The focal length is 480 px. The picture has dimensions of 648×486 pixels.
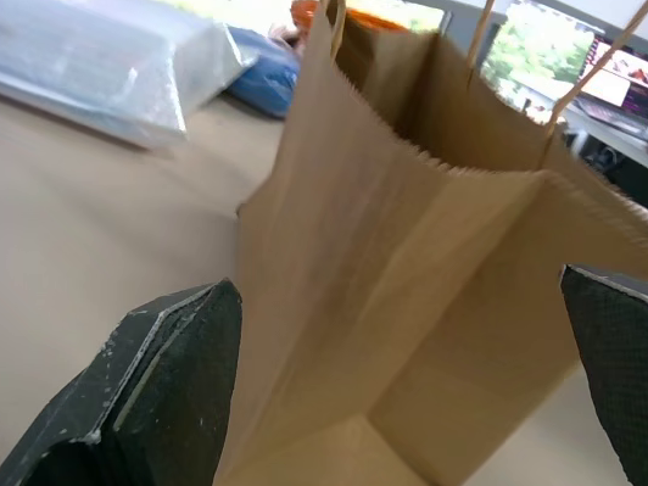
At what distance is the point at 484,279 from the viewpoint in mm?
163

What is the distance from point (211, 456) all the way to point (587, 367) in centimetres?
7.1

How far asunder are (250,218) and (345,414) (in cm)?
14.3

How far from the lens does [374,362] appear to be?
0.610ft

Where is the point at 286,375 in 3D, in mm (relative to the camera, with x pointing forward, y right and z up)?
(166, -13, -46)

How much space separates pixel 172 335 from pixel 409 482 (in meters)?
0.180

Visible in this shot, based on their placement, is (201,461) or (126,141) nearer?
(201,461)

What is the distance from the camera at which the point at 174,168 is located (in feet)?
1.226

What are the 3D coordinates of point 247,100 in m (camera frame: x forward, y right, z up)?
(0.491, -0.075, 0.143)

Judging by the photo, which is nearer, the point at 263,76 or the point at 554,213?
the point at 554,213

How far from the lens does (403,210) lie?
0.405ft

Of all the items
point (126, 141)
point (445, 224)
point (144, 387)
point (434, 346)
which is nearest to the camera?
point (144, 387)

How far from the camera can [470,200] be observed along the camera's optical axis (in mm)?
129

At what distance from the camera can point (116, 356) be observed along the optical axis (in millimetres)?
65

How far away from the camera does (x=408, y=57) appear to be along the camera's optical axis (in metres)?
0.266

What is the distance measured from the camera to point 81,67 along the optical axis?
358 mm

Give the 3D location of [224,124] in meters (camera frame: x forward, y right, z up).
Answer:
(0.464, -0.093, 0.112)

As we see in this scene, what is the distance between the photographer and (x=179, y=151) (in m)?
0.397

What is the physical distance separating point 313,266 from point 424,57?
0.172 meters

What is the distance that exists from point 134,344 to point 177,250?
0.775ft

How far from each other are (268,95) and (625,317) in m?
0.437

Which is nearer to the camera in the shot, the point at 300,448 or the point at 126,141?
the point at 300,448

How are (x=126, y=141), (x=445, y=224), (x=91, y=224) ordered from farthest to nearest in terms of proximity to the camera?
(x=126, y=141) > (x=91, y=224) > (x=445, y=224)
